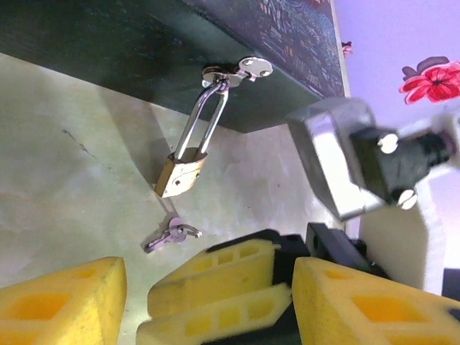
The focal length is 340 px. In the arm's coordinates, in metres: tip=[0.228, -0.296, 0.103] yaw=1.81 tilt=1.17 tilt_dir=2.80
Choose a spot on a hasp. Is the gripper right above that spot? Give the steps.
Hasp: at (235, 74)
Going straight down, the gripper lands at: (49, 258)
Gap right in the picture ≈ 0.041 m
Gap up in the picture ≈ 0.088 m
Picture right, in the arm's axes = (cos(yaw), sin(yaw)) = (cos(1.81), sin(1.81)) = (-0.237, 0.972)
Picture up, in the arm's axes = (-sin(yaw), cos(yaw)) = (-0.972, -0.237)
Move = gap right × picture right + gap up × picture up = 0.041 × (-0.237, 0.972) + 0.088 × (-0.972, -0.237) = (-0.095, 0.019) m
Target = tip + move = (0.228, -0.296) + (-0.095, 0.019) = (0.133, -0.277) m
Distance to move = √((-0.095)² + 0.019²) = 0.097 m
Lined up (within 0.02 m)? 0.097 ≥ 0.02, so no
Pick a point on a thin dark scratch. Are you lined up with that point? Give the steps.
Thin dark scratch: at (79, 144)
Going straight down, the gripper lands at: (49, 258)
Gap right in the picture ≈ 0.004 m
Gap up in the picture ≈ 0.055 m
Picture right, in the arm's axes = (cos(yaw), sin(yaw)) = (cos(1.81), sin(1.81)) = (-0.237, 0.972)
Picture up, in the arm's axes = (-sin(yaw), cos(yaw)) = (-0.972, -0.237)
Move = gap right × picture right + gap up × picture up = 0.004 × (-0.237, 0.972) + 0.055 × (-0.972, -0.237) = (-0.054, -0.009) m
Target = tip + move = (0.228, -0.296) + (-0.054, -0.009) = (0.174, -0.305) m
Distance to move = √((-0.054)² + (-0.009)²) = 0.055 m
Lined up (within 0.02 m)? 0.055 ≥ 0.02, so no
